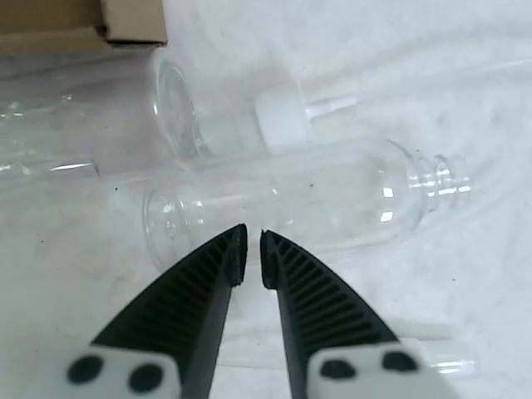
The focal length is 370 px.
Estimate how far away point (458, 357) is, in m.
0.186
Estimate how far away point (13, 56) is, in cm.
13.8
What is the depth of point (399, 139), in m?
0.147
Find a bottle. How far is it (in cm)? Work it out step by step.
Pixel: (347, 195)
Edges: (144, 227), (468, 177)
Size in the image = sqrt((468 - 144)^2 + (227 - 177)^2) = 328 px
Real size ≈ 13.7 cm
Depth = focal length * real size / size in the image = 370 * 13.7 / 328 = 15.5 cm
